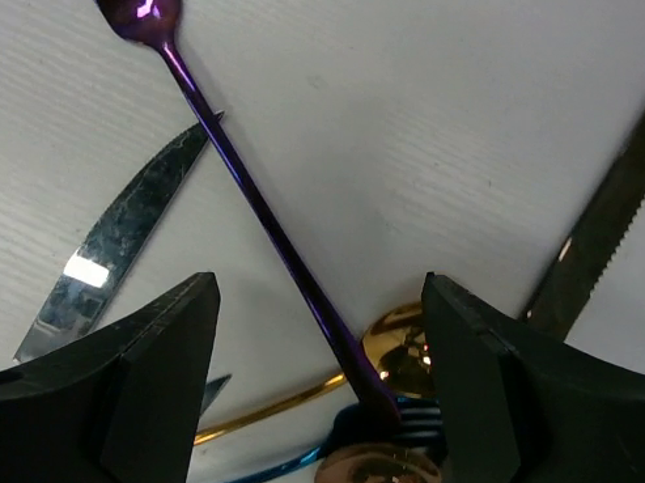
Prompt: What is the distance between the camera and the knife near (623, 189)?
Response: 17.4cm

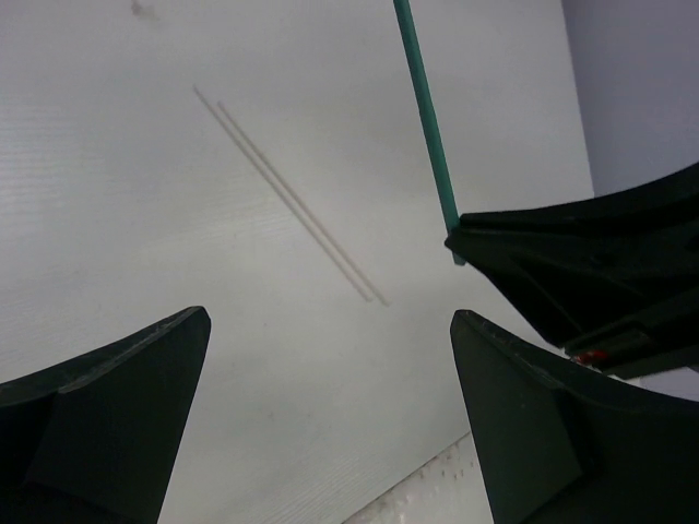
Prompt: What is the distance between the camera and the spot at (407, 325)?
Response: 42.8cm

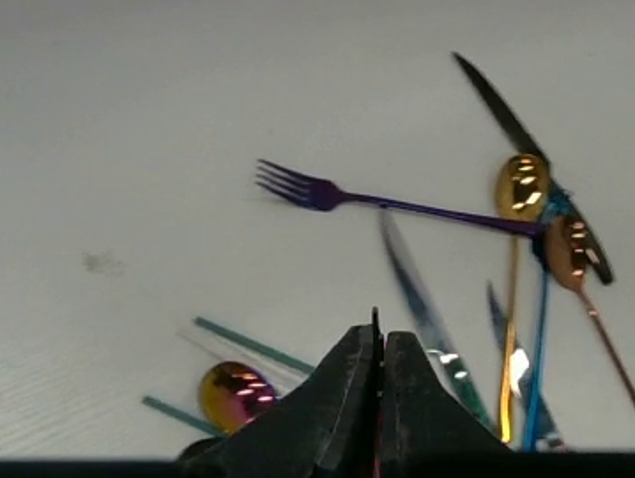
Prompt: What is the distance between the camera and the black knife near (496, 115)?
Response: 52.4cm

